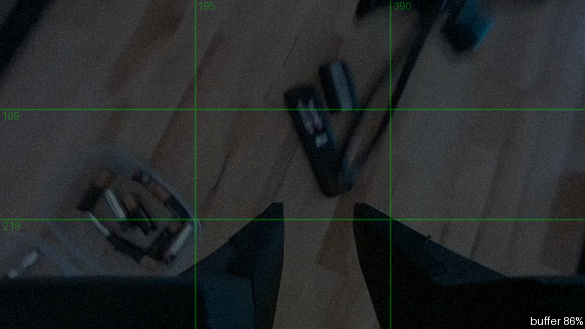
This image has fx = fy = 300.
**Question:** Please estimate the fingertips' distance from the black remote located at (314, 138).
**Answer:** About 9.5 in

